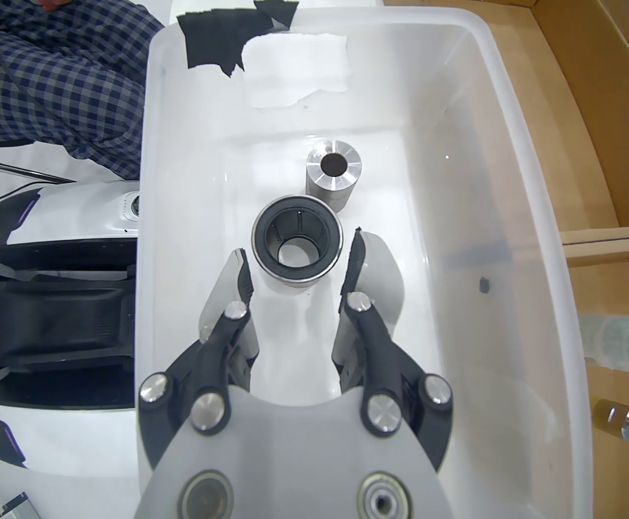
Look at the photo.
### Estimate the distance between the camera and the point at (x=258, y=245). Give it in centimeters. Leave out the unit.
13.0

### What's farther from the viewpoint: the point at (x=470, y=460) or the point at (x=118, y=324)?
point at (x=118, y=324)

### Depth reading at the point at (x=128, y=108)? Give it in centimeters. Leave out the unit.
37.1

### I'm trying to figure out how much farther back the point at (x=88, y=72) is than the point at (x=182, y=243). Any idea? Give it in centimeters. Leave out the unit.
19.7

